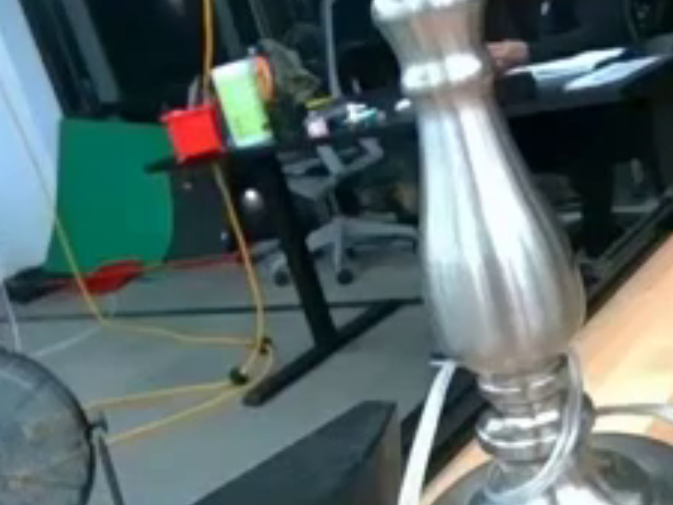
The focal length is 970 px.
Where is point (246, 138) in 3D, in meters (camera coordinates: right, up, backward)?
(-0.224, 0.304, -2.698)

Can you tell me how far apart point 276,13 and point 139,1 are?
1.029 meters

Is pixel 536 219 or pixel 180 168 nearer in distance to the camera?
pixel 536 219

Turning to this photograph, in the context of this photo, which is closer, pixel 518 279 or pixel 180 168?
pixel 518 279

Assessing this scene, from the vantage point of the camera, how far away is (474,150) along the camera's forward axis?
0.334 m

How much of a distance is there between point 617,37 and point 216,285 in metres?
2.351

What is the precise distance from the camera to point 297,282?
3.299 metres

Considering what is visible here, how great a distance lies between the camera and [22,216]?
5.204 meters

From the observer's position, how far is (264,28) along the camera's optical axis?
4155 mm

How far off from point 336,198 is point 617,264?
3.506m

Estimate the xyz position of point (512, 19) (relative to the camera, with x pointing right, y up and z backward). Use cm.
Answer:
(51.0, 66.8, -274.5)

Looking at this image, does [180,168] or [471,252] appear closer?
[471,252]

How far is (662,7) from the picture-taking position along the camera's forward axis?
3.238m

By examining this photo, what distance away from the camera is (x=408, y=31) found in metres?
0.326

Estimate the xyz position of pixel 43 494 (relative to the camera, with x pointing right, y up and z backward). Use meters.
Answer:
(-0.669, -0.570, -2.415)

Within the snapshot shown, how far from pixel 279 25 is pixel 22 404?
7.373 ft

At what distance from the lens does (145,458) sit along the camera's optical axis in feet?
9.537

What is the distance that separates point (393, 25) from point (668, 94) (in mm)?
2035

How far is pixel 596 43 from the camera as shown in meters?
2.686

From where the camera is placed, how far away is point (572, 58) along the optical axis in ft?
8.080

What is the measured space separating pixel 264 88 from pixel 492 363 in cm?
237.0
